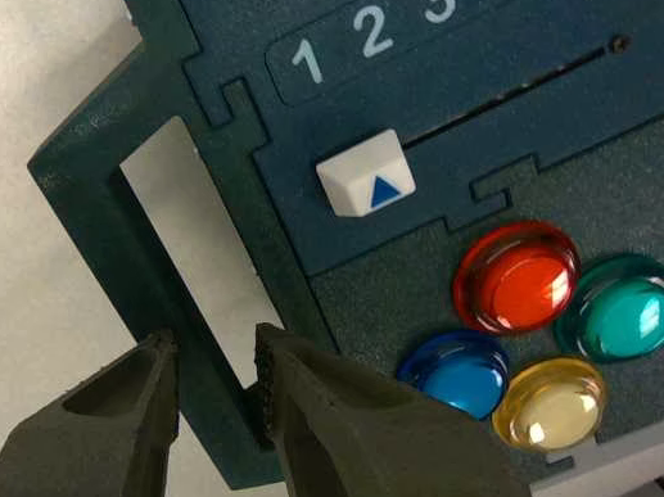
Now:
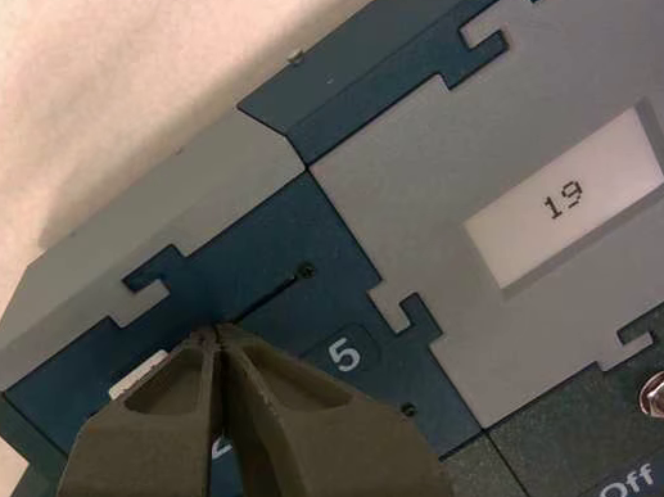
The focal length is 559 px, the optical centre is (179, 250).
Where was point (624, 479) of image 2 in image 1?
out of view
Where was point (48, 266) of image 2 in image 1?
out of view
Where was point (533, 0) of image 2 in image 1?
out of view
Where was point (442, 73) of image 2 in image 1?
out of view
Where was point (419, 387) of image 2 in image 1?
[640, 11]
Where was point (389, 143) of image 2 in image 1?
out of view
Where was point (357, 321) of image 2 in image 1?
out of view
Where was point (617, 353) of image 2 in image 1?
out of view
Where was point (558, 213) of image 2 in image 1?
out of view
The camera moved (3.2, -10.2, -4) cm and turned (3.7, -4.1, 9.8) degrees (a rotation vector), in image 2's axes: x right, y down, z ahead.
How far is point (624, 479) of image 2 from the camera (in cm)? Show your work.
In image 1: out of view, so can't triangulate
Depth ~ 17.5 cm
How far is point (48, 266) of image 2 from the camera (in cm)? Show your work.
In image 1: out of view, so can't triangulate
Depth ~ 18.2 cm
